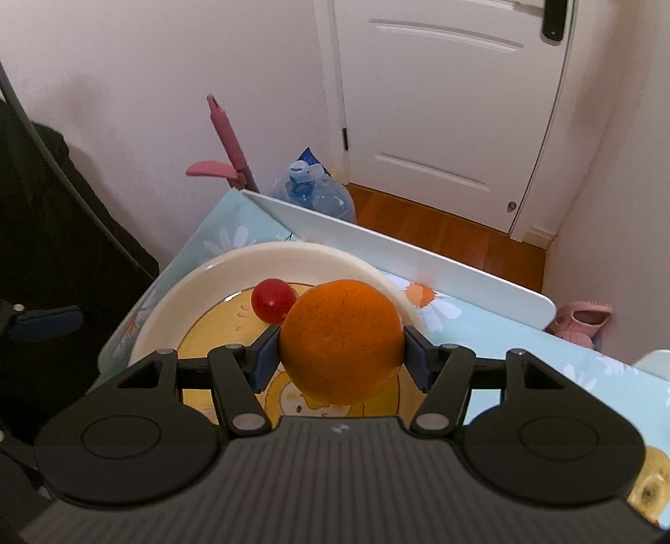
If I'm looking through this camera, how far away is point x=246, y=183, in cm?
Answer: 43.3
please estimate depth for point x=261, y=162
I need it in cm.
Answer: 96.1
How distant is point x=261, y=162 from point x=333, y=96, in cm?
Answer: 42.1
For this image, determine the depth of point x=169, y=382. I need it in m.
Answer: 0.068
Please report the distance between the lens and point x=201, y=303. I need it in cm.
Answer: 22.2
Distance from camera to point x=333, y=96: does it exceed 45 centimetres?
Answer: yes
